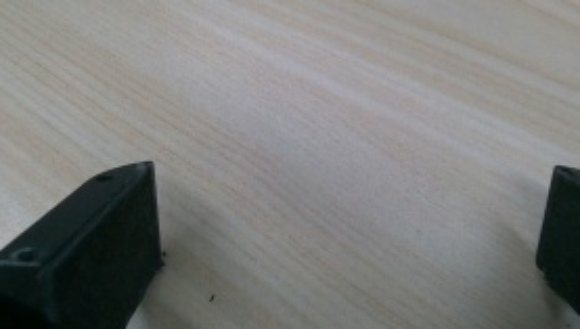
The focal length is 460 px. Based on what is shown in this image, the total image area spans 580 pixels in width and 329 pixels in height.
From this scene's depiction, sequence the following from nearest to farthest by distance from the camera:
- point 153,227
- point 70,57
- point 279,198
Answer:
point 153,227
point 279,198
point 70,57

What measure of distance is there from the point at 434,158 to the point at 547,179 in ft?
0.090

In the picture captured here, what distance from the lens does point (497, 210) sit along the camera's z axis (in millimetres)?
105

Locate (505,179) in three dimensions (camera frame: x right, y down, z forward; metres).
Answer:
(0.052, 0.004, 0.109)

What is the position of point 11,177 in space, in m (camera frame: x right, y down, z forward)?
(-0.067, 0.003, 0.112)

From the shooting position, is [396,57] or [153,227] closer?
[153,227]

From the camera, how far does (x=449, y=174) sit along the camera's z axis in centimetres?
11.0

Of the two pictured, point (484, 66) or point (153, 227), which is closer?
point (153, 227)

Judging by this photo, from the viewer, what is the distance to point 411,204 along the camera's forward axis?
0.349ft

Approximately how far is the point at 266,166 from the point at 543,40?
0.089 metres

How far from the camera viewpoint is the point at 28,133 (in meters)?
0.117

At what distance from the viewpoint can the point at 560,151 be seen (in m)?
0.112

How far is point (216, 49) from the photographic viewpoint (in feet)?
0.423

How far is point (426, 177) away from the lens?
110mm

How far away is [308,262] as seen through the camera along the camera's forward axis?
0.330ft

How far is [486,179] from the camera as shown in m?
0.109

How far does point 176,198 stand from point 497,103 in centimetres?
8.6

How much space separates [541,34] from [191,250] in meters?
0.114

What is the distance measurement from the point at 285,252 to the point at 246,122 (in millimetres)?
36

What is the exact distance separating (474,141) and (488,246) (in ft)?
0.089

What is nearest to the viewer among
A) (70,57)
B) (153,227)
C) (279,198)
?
(153,227)

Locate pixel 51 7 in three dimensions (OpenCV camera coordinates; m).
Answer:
(-0.072, -0.048, 0.138)
